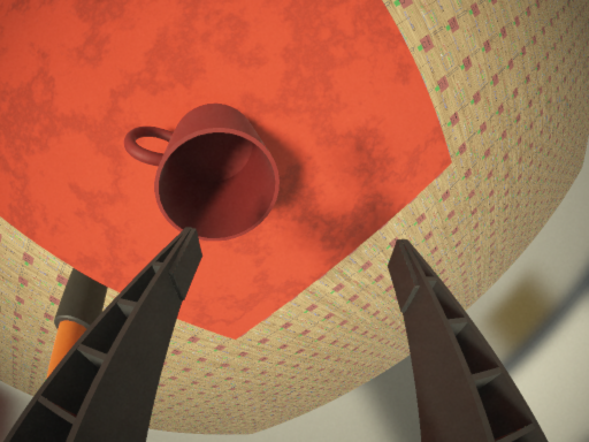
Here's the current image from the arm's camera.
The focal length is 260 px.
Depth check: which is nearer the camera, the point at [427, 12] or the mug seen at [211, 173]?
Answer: The mug seen at [211, 173].
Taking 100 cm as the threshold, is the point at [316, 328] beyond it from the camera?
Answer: Yes.
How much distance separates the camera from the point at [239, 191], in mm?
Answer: 247 mm.
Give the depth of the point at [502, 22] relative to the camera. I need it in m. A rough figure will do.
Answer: 0.87 m.
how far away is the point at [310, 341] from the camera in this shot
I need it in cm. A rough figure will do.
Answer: 205 cm.
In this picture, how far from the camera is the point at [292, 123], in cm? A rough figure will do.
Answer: 27 cm.
